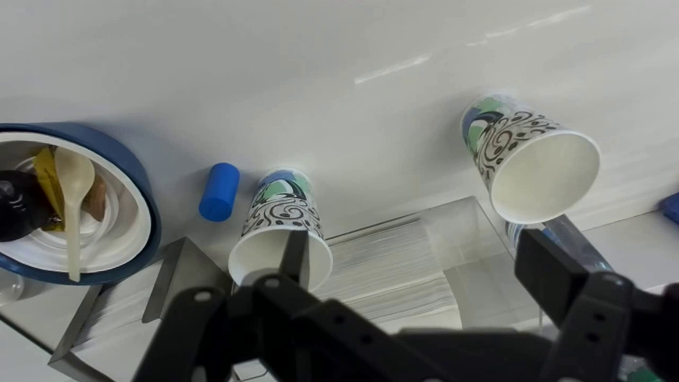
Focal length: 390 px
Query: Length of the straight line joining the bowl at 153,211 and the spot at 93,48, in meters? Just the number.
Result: 0.146
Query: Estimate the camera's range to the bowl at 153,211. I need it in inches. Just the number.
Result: 14.3
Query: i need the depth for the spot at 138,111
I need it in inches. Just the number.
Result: 14.1
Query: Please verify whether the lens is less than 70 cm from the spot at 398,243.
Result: yes
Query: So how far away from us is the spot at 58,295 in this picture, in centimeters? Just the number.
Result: 48.5
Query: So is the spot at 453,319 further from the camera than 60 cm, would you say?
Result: no
